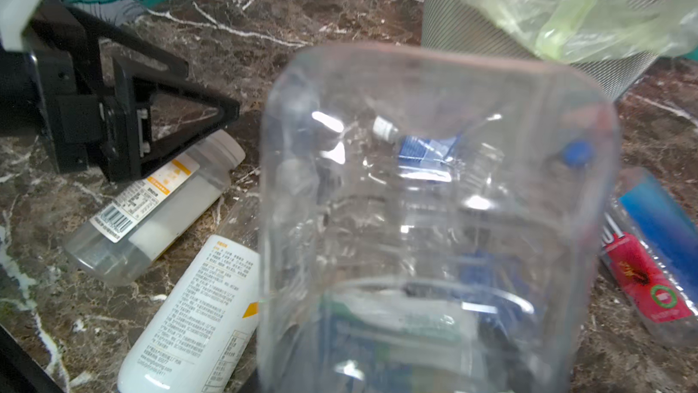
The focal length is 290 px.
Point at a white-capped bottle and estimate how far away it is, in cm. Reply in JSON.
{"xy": [181, 360], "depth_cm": 18.4}
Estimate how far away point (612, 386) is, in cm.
23.6
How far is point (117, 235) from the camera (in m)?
0.232
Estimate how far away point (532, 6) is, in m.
0.186
